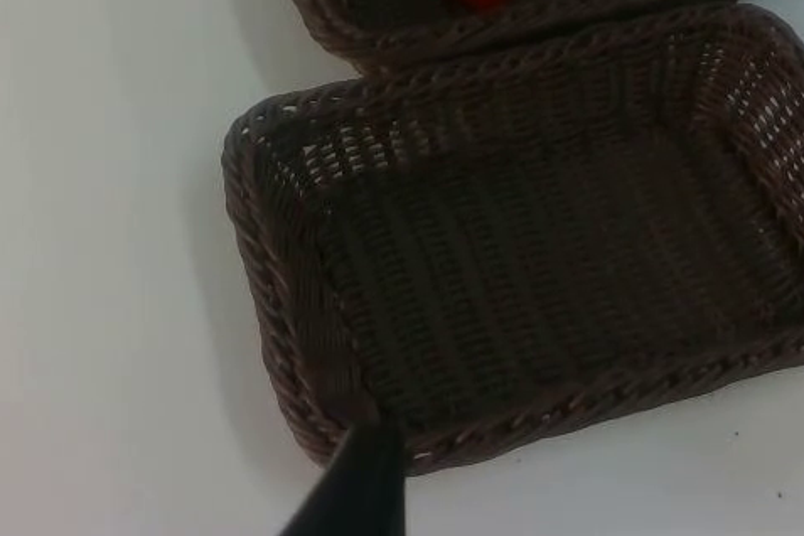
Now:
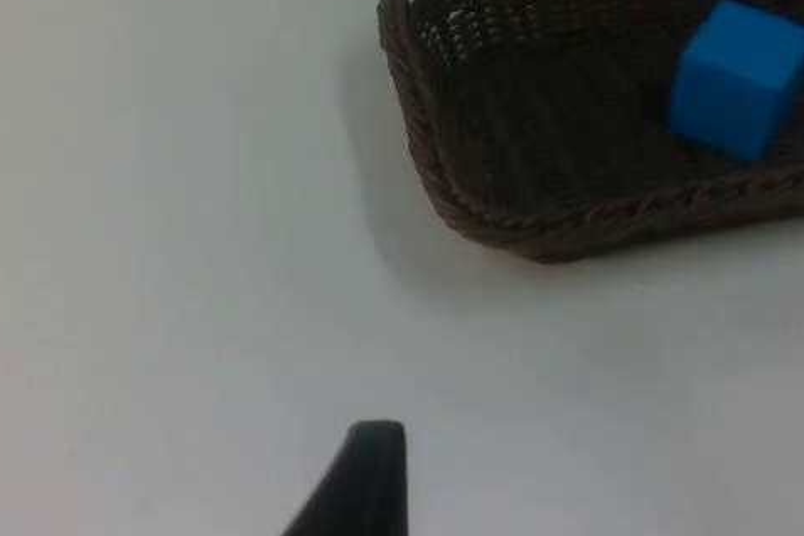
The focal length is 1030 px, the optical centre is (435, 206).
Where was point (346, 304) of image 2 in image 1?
[202, 509]
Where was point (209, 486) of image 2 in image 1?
out of view
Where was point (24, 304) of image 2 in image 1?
out of view
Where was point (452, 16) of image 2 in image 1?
[308, 150]
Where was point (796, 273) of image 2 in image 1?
[673, 440]
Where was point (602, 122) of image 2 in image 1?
[473, 267]
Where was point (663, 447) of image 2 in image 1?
out of view
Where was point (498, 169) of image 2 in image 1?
[364, 334]
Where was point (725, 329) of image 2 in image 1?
[604, 514]
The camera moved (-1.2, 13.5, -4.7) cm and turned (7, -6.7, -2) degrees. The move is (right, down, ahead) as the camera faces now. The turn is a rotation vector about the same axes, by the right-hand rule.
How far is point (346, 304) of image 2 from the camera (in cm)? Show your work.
Match in image 1: (202, 509)
Lens distortion: small
With the camera's turn undone = (202, 509) rotated by (-7, 6.7, 2) degrees = (306, 637)
Disparity in y = 637 − 304 = 333 px
Pixels from centre = 637 − 206 = 431 px
Depth = (focal length × move down − pixels from centre × move ahead) ÷ disparity = (1030 × 13.5 − 431 × (-4.7)) ÷ 333 = (13905 − (-2025.7)) ÷ 333 = 15930.7 ÷ 333 = 47.8 cm
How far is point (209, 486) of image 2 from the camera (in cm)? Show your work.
Match in image 1: out of view, so can't triangulate
Depth ≈ 42.7 cm
